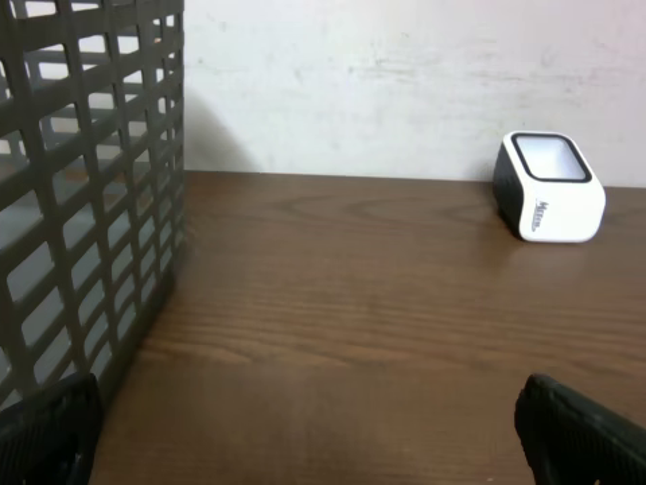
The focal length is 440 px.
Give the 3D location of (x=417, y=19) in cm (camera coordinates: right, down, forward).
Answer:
(11.0, -25.9, 51.0)

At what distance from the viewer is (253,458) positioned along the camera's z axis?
0.256 metres

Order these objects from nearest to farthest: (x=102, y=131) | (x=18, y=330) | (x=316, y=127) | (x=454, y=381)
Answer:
(x=18, y=330)
(x=102, y=131)
(x=454, y=381)
(x=316, y=127)

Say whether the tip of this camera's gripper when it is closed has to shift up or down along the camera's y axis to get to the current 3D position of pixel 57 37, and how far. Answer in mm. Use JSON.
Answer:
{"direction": "up", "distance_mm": 112}

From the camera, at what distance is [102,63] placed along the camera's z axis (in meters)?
0.199

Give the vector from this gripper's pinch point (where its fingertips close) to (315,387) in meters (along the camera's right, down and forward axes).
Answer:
(-0.001, 0.067, 0.210)

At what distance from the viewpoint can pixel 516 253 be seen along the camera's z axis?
46.7 cm

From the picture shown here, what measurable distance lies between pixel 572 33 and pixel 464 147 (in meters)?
0.173

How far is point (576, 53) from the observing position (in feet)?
1.742

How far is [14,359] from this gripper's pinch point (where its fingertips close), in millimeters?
133

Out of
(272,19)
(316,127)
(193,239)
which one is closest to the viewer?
(193,239)

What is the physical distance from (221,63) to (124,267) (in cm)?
36.0

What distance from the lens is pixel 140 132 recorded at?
0.254 metres

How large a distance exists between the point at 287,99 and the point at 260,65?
0.052 m

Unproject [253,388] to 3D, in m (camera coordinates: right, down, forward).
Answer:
(-0.048, 0.101, 0.300)

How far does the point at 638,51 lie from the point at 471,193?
0.816 feet

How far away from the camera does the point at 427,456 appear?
26.6cm

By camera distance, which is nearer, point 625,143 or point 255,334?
point 255,334

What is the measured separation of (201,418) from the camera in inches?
10.89

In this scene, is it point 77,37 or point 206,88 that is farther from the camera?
point 206,88

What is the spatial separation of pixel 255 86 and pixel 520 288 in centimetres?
38.6

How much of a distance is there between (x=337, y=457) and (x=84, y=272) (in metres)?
0.178

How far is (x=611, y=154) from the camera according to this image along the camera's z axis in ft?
1.974

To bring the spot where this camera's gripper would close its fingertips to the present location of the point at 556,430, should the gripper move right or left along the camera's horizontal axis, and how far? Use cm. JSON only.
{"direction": "right", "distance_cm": 4.8}

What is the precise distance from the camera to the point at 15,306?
0.522 feet

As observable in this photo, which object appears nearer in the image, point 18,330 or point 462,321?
point 18,330

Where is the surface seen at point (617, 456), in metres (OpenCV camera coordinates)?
(0.045, 0.033, 0.068)
